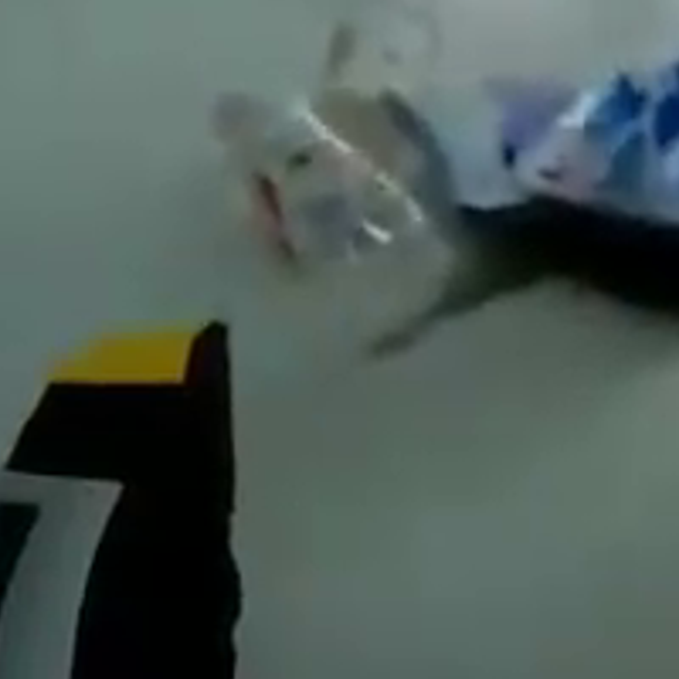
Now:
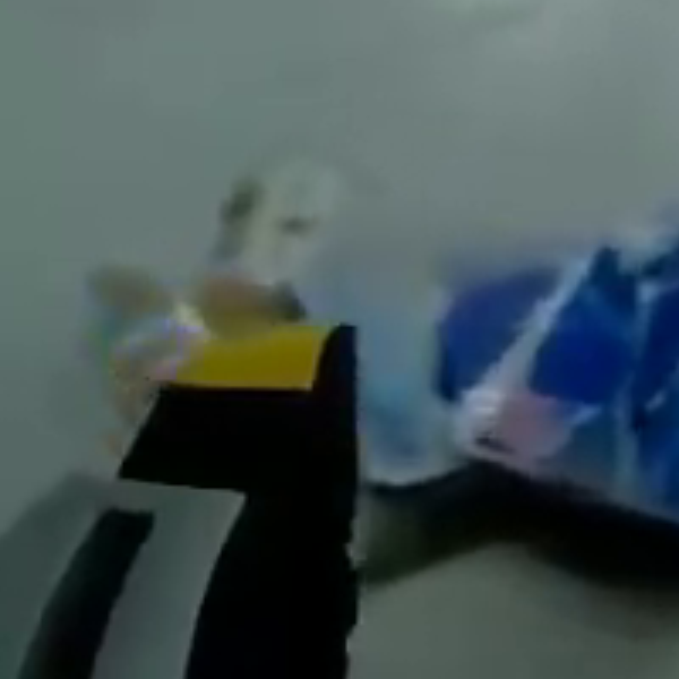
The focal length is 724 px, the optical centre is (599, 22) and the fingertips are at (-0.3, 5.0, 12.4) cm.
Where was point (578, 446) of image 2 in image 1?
[614, 172]
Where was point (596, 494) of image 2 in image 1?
[625, 211]
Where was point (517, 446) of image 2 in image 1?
[569, 177]
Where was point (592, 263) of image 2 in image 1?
[612, 81]
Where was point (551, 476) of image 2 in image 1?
[592, 200]
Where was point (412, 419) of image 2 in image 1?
[488, 171]
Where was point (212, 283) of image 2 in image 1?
[328, 95]
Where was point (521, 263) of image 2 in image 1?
[555, 91]
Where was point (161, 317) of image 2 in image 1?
[291, 113]
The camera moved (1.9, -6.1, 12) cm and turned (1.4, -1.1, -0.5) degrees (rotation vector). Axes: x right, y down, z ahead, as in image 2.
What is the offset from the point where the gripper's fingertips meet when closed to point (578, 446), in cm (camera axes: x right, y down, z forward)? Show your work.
In image 1: (614, 172)
Lens distortion: too large to triangulate
Estimated depth ≈ 20.6 cm
Right of the camera ≈ -0.7 cm
Down from the camera ≈ 13.7 cm
From the fingertips = (right, down, depth) - fingertips = (-0.7, 13.7, 20.6) - (-0.3, 5.0, 12.4) = (-0.4, 8.7, 8.2) cm
Between the fingers? no
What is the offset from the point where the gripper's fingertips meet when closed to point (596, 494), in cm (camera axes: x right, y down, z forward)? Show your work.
In image 1: (625, 211)
Lens distortion: too large to triangulate
Estimated depth ≈ 19.9 cm
Right of the camera ≈ -0.1 cm
Down from the camera ≈ 15.3 cm
From the fingertips = (right, down, depth) - fingertips = (-0.1, 15.3, 19.9) - (-0.3, 5.0, 12.4) = (0.2, 10.3, 7.5) cm
Between the fingers? no
